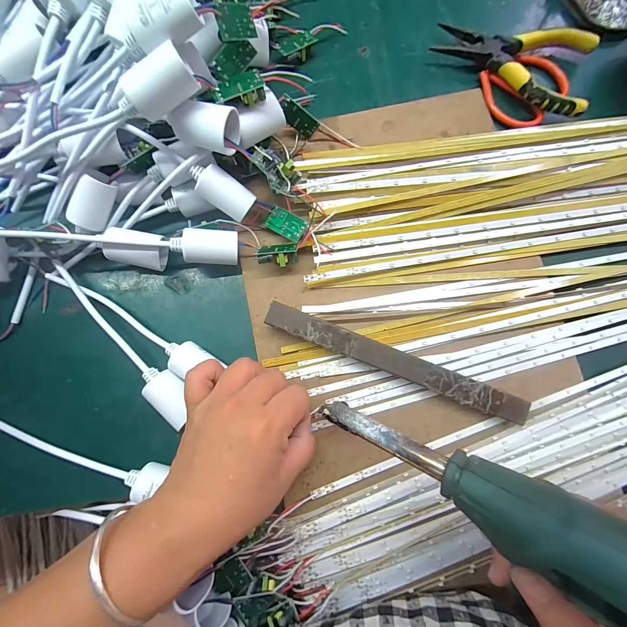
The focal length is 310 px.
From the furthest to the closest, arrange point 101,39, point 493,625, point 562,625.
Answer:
point 101,39
point 493,625
point 562,625

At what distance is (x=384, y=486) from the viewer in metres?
0.235

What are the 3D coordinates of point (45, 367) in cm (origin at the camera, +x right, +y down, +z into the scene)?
(-23.2, 4.7, 27.4)

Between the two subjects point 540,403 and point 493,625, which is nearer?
point 493,625

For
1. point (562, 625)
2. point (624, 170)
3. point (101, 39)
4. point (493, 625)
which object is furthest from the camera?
point (624, 170)

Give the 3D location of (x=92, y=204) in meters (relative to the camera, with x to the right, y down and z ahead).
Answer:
(-0.179, -0.088, 0.255)

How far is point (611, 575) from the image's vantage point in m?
0.117

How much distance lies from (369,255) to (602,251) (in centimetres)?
21.0

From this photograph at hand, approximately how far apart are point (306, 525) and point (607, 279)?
0.322 meters

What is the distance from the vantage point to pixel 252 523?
0.610 feet

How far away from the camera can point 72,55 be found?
22.1cm

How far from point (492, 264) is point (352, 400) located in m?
0.172

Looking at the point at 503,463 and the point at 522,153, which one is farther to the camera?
the point at 522,153

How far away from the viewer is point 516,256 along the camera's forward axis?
266mm

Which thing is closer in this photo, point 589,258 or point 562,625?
point 562,625

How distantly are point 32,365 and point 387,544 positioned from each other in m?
0.331

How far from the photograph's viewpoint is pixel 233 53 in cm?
24.9

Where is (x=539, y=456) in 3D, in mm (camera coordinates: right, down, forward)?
(177, 112, 233)

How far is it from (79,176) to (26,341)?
15.2 cm

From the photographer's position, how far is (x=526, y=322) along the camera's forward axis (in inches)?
10.00

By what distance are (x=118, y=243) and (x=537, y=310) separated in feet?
1.160

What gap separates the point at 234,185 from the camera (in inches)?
9.82

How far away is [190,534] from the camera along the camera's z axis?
16.8cm
